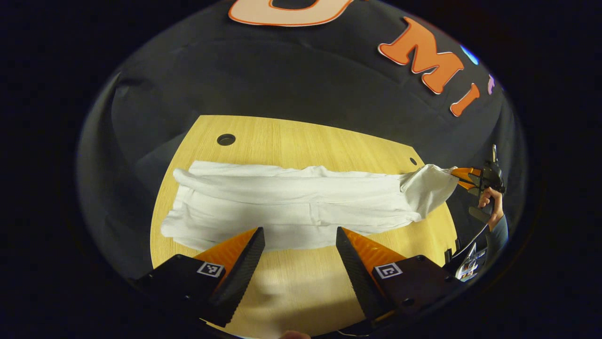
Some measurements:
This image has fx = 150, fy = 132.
Which is farther from the spot the photo was taken from, point (252,143) or point (327,281)?
point (252,143)
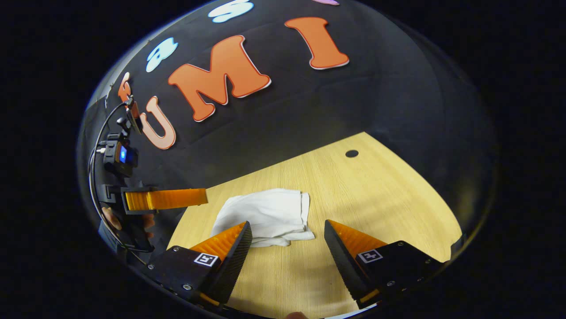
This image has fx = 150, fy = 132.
Which is farther from the spot the photo was taken from, point (202,249) or point (213,83)?
point (213,83)
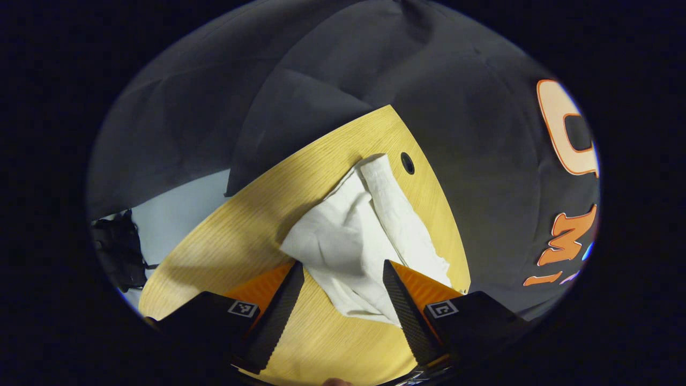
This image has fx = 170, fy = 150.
Which is farther from the spot the photo was taken from, point (347,138) or point (213,290)?
point (347,138)
